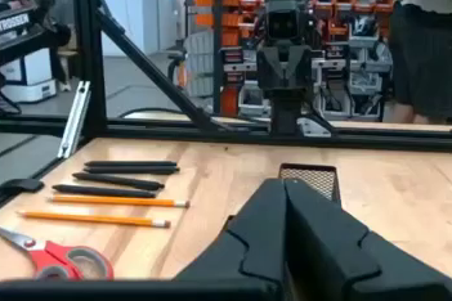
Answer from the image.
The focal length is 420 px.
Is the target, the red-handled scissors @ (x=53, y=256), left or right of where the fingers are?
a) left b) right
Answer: a)
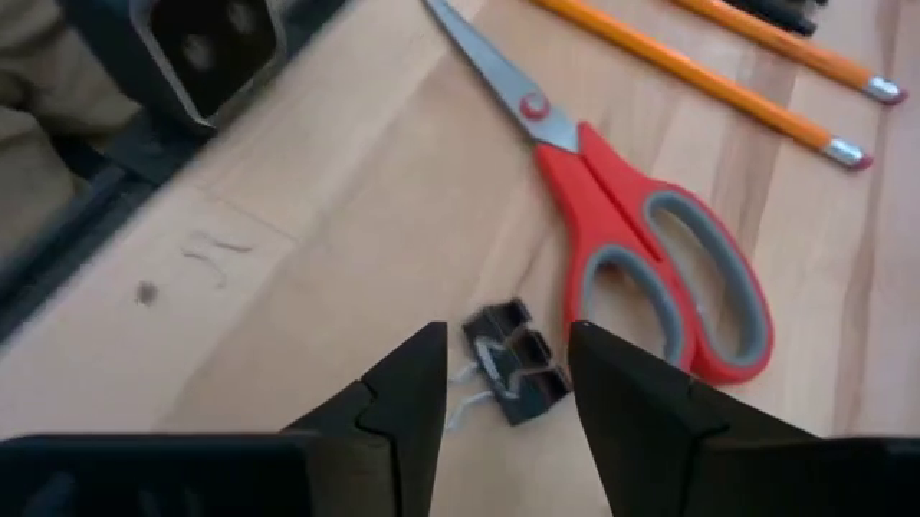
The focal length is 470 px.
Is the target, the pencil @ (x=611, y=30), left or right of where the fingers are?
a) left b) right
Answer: b)
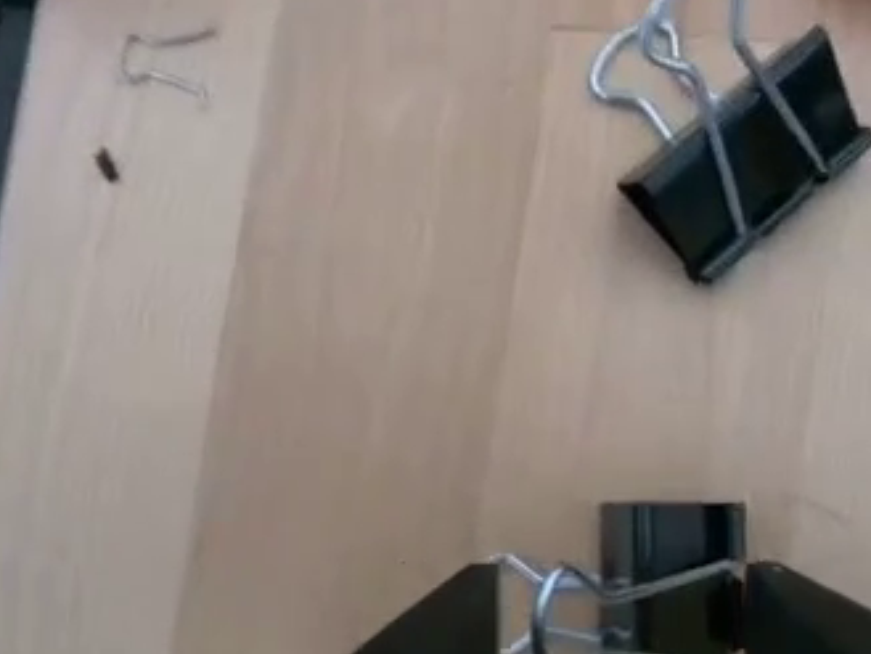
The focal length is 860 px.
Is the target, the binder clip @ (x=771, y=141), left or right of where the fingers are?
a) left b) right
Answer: b)
